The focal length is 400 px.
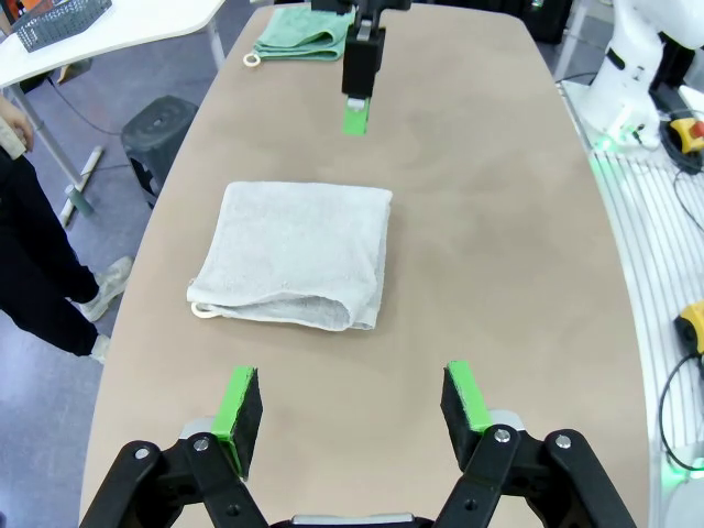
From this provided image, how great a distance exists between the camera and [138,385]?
1.188 ft

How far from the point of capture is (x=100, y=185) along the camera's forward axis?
166.1cm

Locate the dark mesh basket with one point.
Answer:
[61, 21]

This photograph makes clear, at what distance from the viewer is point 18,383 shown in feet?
3.856

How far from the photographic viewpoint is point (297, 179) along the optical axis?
1.588 ft

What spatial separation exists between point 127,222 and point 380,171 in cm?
146.3

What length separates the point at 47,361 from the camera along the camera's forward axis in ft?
4.028

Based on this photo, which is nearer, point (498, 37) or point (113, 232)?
point (498, 37)

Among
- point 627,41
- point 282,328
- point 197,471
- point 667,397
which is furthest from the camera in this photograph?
point 627,41

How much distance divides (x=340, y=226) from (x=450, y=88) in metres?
0.316

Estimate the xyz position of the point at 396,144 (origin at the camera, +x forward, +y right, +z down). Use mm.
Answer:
(507, 61, -167)

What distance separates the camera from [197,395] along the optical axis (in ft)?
1.174

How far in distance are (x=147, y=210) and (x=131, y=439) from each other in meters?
1.457

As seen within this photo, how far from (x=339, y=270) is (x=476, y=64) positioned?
0.466m

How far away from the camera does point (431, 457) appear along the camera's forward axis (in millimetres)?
327

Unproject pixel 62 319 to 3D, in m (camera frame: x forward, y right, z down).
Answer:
(0.935, -0.832, 0.139)

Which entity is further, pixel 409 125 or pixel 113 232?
pixel 113 232

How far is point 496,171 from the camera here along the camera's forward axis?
19.06 inches
